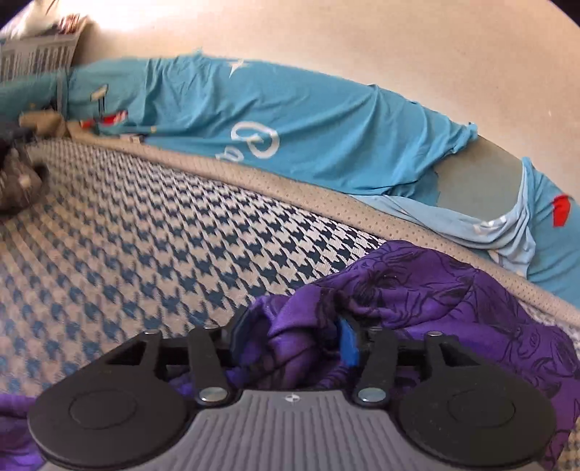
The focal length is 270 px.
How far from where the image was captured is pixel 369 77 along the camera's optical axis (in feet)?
1.13

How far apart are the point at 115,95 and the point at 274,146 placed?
36.7 centimetres

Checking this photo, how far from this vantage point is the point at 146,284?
0.18 meters

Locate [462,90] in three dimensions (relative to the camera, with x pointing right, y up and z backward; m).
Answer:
(0.266, 0.251, -0.303)

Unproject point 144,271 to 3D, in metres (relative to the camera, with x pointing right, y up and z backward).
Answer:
(-0.117, -0.016, -0.192)

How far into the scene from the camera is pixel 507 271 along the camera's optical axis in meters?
0.28

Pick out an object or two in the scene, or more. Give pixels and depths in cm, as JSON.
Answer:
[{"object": "purple garment", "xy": [435, 290], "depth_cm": 17.2}]

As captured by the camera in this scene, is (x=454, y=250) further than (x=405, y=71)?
No

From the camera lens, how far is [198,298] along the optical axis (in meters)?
0.18

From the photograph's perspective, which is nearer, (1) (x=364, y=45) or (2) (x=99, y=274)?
(2) (x=99, y=274)

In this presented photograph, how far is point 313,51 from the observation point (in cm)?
34.8

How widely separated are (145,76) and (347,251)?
455 mm

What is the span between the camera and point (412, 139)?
0.962 feet

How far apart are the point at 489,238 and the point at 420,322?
8.68 inches

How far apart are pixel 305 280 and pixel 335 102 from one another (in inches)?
9.36

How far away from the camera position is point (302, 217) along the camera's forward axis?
0.30m

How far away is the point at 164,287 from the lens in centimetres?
18.5

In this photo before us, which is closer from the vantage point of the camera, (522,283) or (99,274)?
(99,274)
